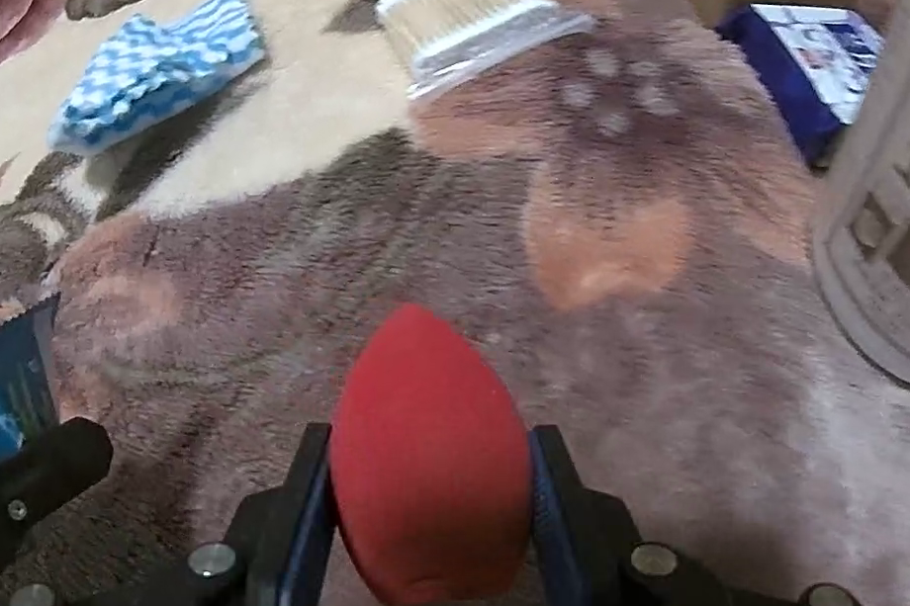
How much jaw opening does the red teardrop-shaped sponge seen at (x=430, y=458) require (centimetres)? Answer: Approx. 3.4 cm.
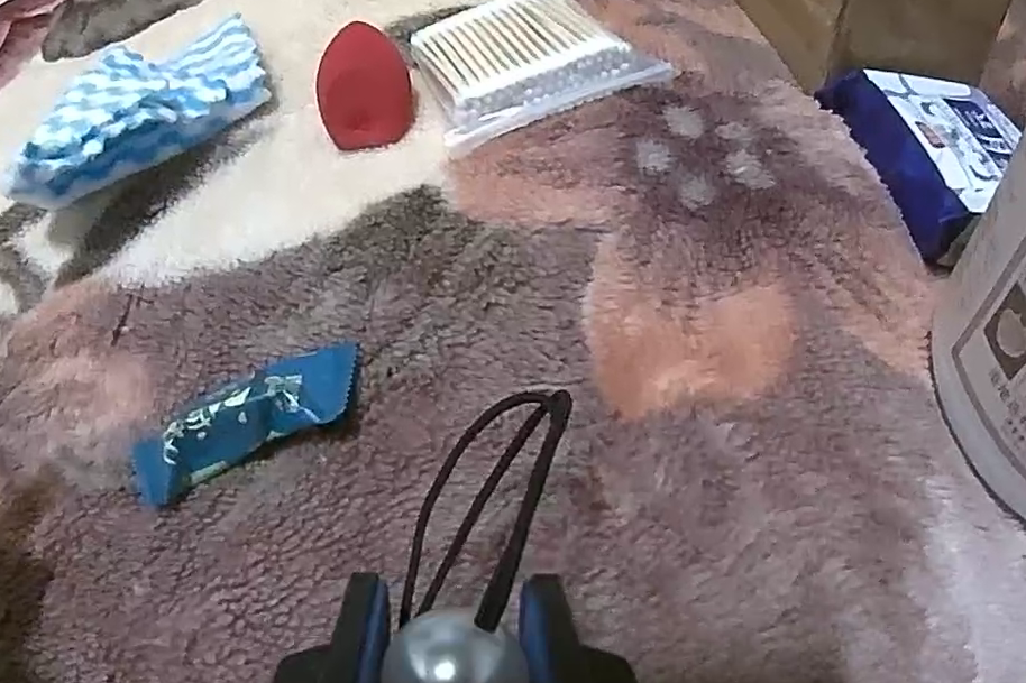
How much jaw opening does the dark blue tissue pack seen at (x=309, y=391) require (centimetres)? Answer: Approx. 2.1 cm.
